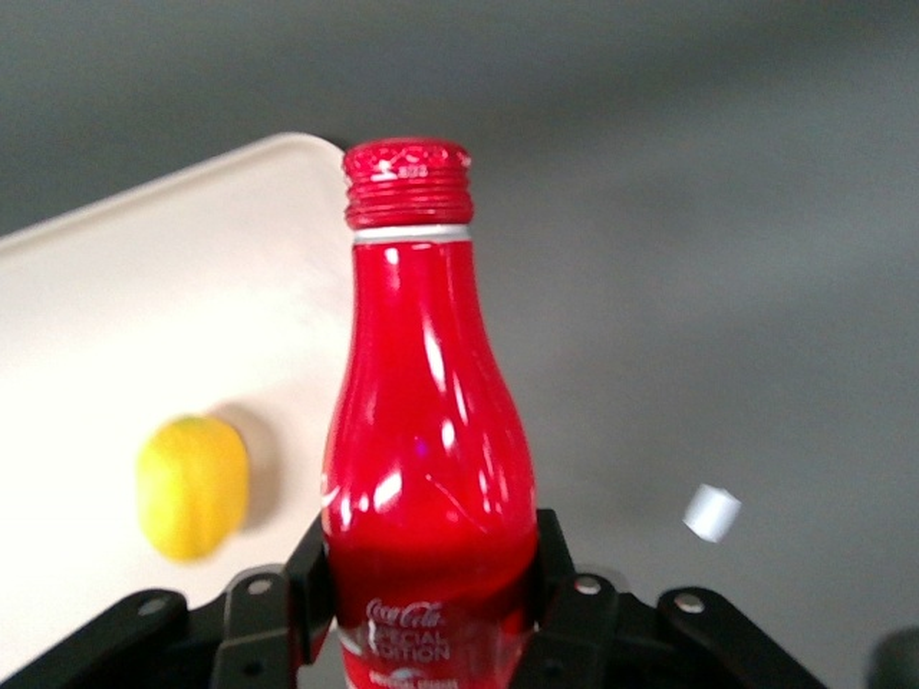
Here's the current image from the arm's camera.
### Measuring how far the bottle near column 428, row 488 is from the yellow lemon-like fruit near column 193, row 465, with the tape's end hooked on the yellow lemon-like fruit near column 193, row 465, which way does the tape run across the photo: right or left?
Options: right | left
right

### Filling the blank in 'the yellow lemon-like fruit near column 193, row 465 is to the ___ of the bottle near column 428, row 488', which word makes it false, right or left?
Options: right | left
right

